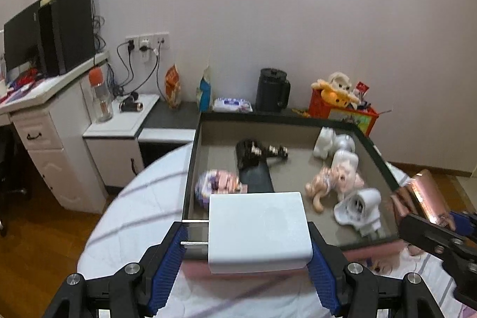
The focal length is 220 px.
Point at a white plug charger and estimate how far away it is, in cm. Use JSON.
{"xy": [259, 231], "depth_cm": 9.6}
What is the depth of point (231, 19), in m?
0.838
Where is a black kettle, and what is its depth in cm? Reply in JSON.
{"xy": [272, 90], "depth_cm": 95.0}
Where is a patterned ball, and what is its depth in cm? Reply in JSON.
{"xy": [217, 183], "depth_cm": 26.0}
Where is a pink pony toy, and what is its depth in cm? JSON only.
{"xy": [334, 183], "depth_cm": 26.2}
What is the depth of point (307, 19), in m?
0.826
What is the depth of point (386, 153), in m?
1.389
